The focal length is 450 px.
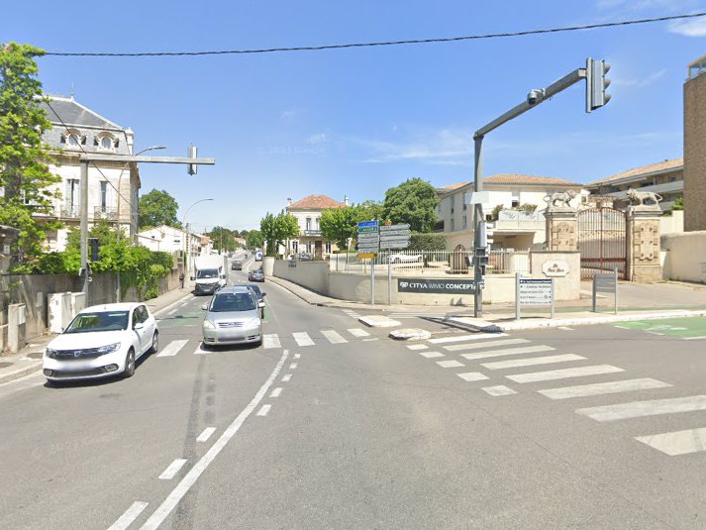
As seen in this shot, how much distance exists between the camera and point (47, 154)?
541 inches

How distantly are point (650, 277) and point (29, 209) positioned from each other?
31435 mm

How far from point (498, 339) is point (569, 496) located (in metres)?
8.94

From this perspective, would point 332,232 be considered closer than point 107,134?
No

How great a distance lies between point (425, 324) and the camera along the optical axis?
16.6 m

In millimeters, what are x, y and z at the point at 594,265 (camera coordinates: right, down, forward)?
(14502, 4, 28538)

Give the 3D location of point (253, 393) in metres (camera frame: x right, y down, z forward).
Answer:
(-1.79, 2.31, 7.96)

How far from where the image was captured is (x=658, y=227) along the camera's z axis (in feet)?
93.3

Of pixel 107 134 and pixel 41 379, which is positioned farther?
pixel 107 134

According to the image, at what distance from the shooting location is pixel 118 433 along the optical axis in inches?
234

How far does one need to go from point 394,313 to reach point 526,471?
52.4 feet

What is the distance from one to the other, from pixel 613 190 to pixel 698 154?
100ft

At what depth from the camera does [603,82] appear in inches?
389

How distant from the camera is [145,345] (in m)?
11.2

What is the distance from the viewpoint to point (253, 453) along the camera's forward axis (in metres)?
5.24

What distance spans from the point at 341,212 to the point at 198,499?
59481 millimetres

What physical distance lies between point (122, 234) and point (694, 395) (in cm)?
2548

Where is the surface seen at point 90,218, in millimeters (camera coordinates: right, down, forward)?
(-21692, -3834, 35627)

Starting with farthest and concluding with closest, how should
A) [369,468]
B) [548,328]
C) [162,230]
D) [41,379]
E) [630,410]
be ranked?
[162,230] > [548,328] > [41,379] > [630,410] > [369,468]

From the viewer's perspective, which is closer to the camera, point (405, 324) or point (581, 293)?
point (405, 324)

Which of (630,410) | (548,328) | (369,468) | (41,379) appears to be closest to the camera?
(369,468)

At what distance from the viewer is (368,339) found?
1385cm

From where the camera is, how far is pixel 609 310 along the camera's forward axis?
18.7 metres
